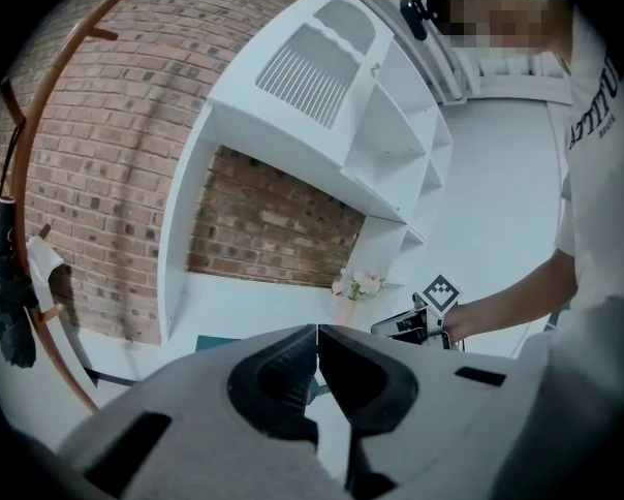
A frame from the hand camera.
> How far is it from the surface at (203, 233) over to the surface at (379, 300)? Tell me briefly.
Just about 939 mm.
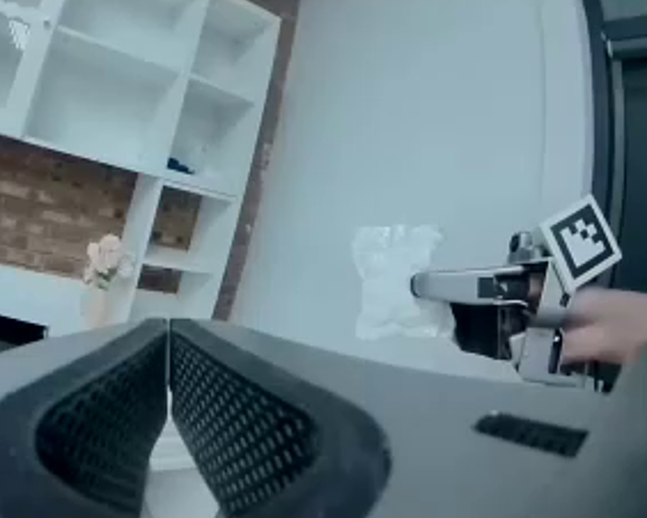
> How far is it from the surface at (244, 257) over to the surface at (214, 127)? Tell me briefly.
Just about 623 mm.
